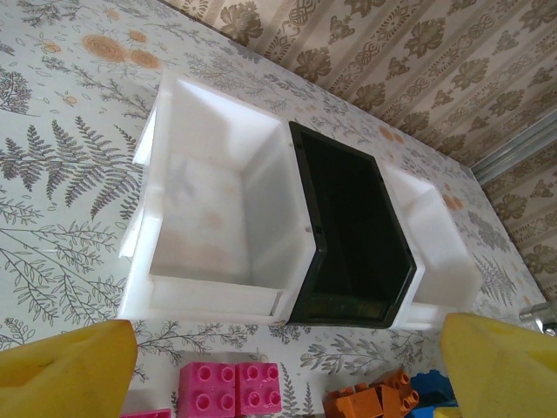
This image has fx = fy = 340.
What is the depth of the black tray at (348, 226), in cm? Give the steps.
Actual span ≈ 18.2 cm
Edge pixels: (352, 326), (353, 149)
Span in pixels = √((353 - 352)² + (326 - 149)²) = 177 px
Distance = focal length · actual span / span in pixels = 340 · 18.2 / 177 = 35.0 cm
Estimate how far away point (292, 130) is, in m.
0.320
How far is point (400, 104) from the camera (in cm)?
68.7
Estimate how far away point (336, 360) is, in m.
0.303
